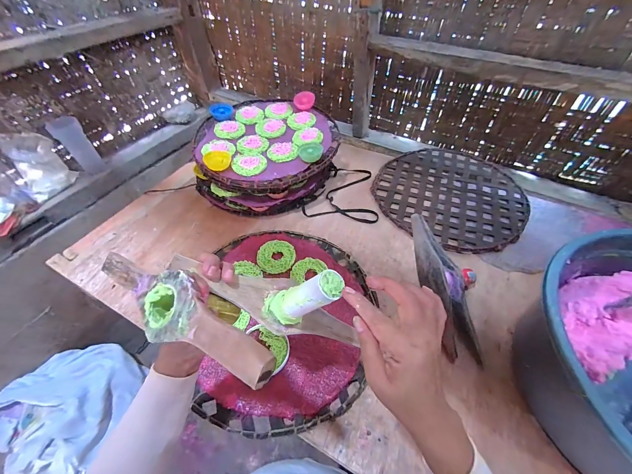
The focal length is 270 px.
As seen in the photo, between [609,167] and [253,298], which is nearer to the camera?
[253,298]

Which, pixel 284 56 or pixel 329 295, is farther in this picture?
pixel 284 56

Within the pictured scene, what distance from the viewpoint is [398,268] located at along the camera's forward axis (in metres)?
0.593

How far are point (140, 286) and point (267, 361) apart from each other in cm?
18.2

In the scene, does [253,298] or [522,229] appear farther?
[522,229]

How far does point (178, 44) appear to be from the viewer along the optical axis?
107.0cm

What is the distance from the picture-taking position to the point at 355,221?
0.677 m

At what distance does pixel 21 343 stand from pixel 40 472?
395 millimetres

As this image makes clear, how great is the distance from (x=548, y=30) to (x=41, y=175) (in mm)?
1449

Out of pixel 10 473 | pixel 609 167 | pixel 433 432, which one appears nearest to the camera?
pixel 433 432

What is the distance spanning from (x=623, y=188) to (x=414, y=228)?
673 millimetres

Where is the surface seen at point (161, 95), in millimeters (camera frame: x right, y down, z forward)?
(-625, -571, 1102)

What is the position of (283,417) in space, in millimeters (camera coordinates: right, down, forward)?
(-50, 275, 416)

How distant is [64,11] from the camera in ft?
2.580

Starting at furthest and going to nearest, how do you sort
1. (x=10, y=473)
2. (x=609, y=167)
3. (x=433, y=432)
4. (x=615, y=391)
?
(x=10, y=473) → (x=609, y=167) → (x=615, y=391) → (x=433, y=432)

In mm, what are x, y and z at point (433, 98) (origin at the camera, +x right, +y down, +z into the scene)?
(367, -434, 854)

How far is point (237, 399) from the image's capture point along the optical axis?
0.430 m

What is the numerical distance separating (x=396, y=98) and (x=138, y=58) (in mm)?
925

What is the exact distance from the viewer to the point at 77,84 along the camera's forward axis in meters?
0.869

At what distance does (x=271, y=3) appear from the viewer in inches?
34.72

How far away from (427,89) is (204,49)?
87.2 centimetres

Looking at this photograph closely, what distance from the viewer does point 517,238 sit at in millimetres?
636

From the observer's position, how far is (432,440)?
23.2 centimetres
